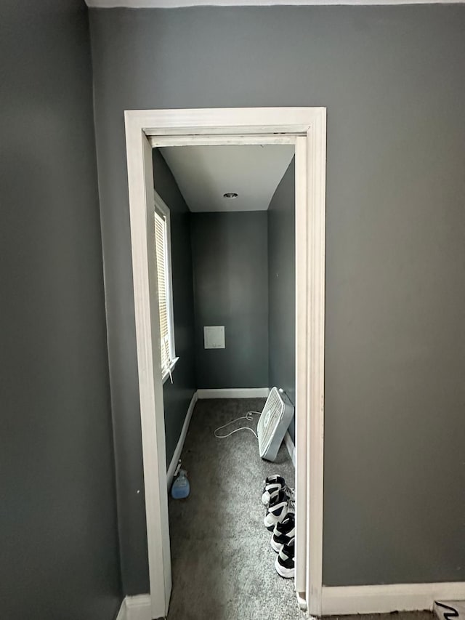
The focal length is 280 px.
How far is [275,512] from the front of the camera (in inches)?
68.1

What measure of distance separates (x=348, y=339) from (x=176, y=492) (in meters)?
1.65

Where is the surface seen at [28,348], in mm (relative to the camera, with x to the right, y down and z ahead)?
(-503, 95, 696)

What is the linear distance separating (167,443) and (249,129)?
6.73 feet

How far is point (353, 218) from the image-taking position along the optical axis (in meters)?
1.13

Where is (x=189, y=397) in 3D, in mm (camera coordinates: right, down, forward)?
(-505, 1045, 3354)

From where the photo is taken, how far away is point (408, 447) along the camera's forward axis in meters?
1.20

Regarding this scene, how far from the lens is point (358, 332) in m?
1.17

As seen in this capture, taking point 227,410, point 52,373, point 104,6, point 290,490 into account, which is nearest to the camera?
point 52,373

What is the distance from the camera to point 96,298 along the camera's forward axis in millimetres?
1063

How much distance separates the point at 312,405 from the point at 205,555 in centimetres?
112

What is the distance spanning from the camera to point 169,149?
196cm

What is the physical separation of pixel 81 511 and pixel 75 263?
811mm

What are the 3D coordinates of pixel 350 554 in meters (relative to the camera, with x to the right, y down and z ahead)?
(0.52, 1.07, 1.23)

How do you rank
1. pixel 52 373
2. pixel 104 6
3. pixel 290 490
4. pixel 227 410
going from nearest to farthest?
pixel 52 373
pixel 104 6
pixel 290 490
pixel 227 410

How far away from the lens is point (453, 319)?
1168 millimetres

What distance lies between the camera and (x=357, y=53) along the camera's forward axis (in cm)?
107

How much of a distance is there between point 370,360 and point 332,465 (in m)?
0.48

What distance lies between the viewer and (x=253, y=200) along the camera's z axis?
3283 millimetres

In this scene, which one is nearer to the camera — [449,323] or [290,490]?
[449,323]

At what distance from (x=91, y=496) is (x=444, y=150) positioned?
185 cm

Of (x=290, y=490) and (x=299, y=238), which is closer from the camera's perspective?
(x=299, y=238)

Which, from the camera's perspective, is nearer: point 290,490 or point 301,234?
point 301,234
